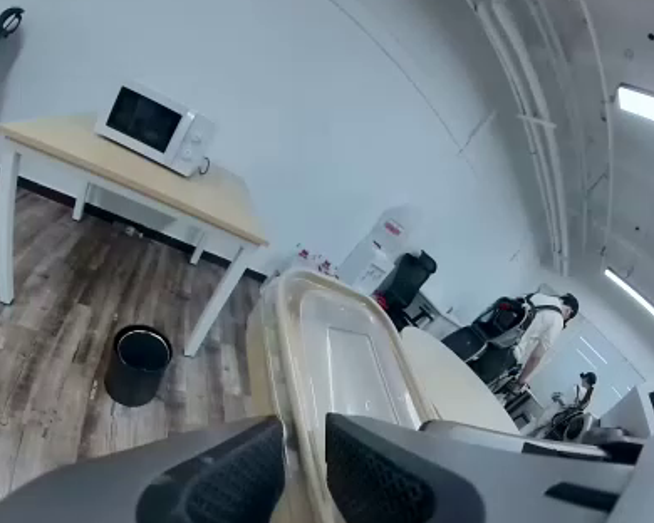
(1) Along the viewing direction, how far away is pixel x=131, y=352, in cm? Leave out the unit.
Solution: 90.8
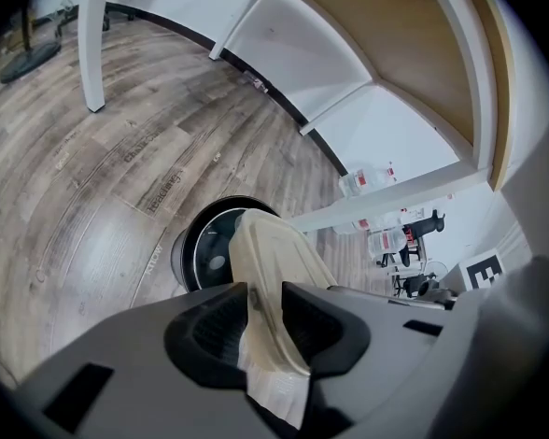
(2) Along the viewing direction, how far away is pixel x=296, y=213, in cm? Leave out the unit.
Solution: 81.8
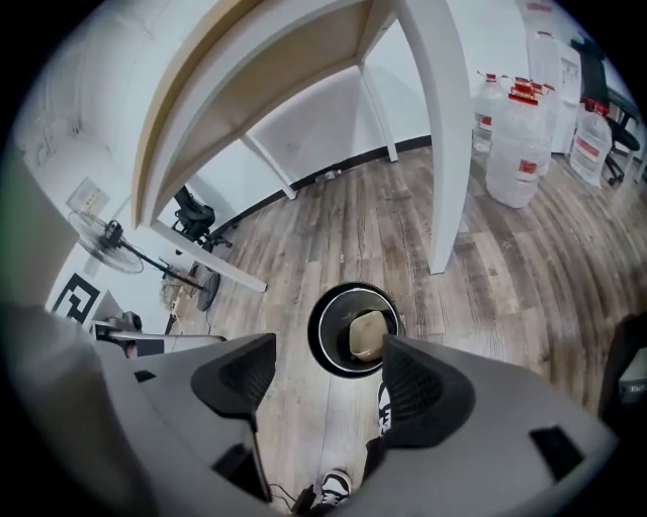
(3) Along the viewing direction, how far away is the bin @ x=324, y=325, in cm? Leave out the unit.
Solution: 42.1
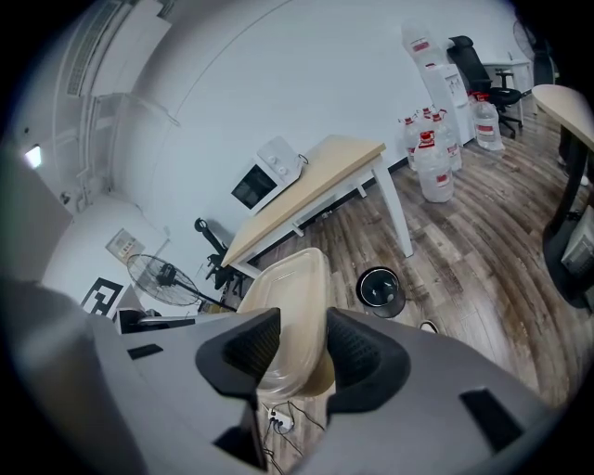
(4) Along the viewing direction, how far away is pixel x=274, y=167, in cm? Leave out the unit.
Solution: 71.4
